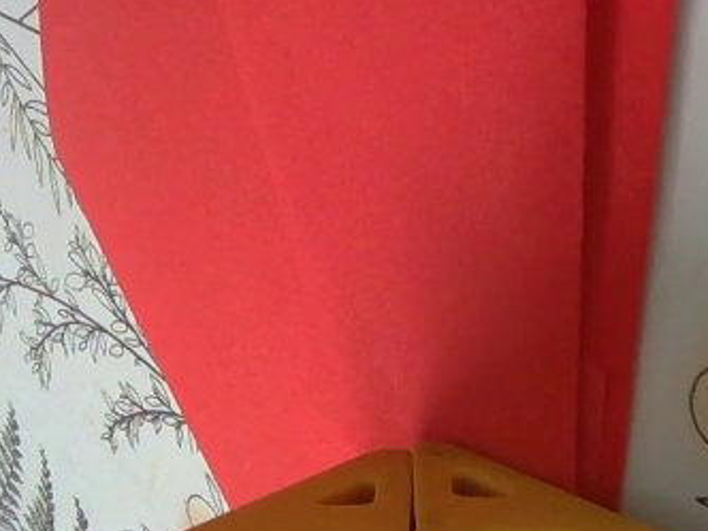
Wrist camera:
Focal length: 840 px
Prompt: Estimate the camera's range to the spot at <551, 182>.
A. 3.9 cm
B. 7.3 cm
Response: B. 7.3 cm

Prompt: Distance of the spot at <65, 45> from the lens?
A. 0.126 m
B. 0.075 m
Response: A. 0.126 m

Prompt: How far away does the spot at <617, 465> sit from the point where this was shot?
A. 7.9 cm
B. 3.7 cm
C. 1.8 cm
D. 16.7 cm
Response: A. 7.9 cm

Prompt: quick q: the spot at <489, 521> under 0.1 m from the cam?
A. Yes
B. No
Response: A. Yes

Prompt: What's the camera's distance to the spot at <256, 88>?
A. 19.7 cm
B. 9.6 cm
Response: B. 9.6 cm

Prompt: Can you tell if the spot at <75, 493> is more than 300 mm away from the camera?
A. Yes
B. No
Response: B. No

